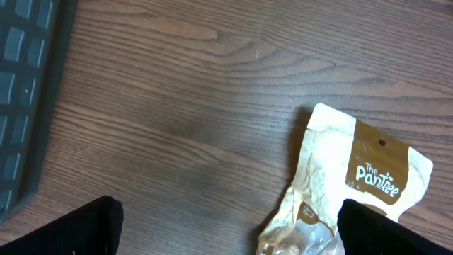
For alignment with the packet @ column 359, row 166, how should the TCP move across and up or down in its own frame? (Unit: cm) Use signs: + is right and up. (12, -5)
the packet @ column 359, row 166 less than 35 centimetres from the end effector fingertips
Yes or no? Yes
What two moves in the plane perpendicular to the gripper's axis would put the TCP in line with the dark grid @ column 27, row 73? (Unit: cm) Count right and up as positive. (-18, 3)
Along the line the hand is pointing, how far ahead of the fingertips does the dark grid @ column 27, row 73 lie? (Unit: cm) 13
